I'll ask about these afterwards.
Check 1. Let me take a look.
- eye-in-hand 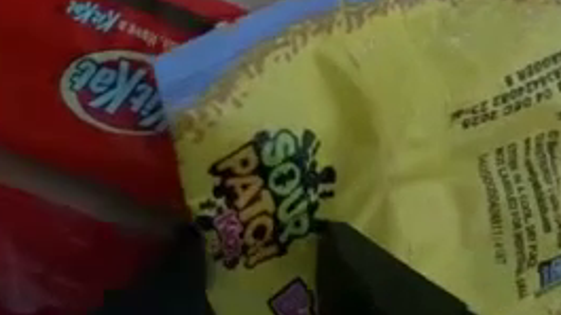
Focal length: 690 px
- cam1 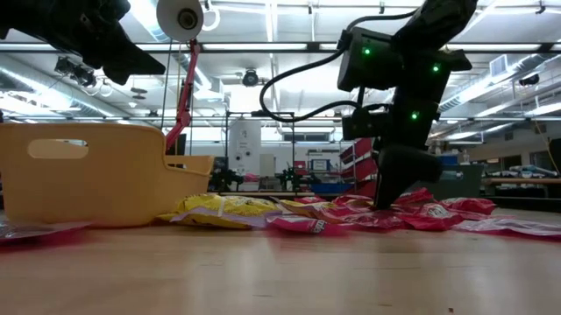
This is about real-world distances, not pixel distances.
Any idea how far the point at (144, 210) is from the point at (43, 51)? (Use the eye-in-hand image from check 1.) 3 centimeters.
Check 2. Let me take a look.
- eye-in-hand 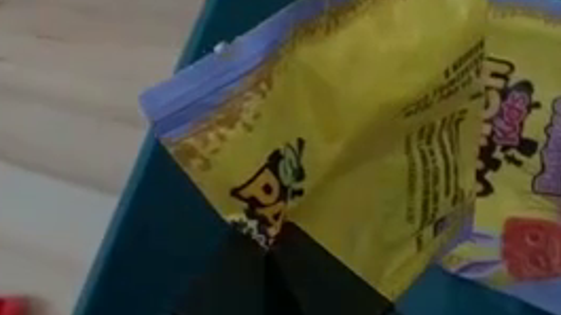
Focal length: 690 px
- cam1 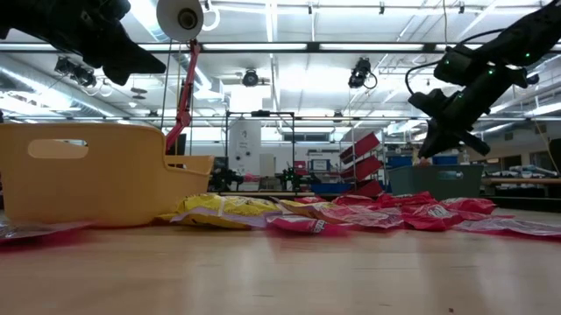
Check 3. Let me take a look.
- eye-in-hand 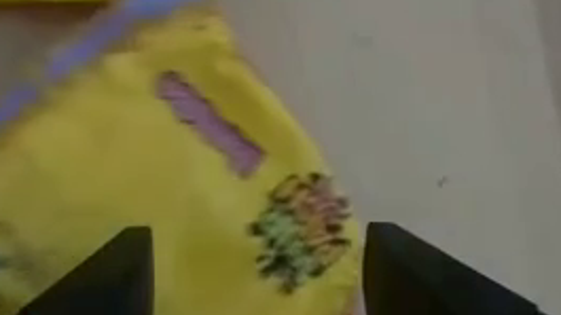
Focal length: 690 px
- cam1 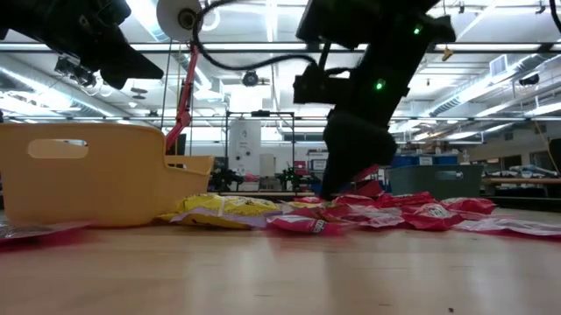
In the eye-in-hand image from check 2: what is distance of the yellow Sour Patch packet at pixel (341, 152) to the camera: 11 centimeters.
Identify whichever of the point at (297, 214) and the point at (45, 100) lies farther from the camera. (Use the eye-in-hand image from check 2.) The point at (45, 100).
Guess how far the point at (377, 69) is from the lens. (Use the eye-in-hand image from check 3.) 16 centimeters.
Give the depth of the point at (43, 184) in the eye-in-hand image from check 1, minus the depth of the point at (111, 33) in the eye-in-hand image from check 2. -16 centimeters.
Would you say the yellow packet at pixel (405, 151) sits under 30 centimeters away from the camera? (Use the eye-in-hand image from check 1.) Yes.
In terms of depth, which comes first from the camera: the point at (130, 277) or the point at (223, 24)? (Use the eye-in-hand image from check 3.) The point at (130, 277).
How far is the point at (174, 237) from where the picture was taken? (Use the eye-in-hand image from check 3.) 12 centimeters.
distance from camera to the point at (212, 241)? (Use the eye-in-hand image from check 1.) 10 centimeters.
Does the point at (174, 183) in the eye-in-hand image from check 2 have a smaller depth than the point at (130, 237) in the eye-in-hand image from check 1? No.
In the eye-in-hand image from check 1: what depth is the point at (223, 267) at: 10 centimeters.
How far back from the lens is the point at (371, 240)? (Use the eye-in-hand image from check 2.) 12 centimeters.
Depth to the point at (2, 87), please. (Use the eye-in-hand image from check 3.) 13 centimeters.
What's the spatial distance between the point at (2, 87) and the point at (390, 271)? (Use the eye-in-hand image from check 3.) 8 centimeters.
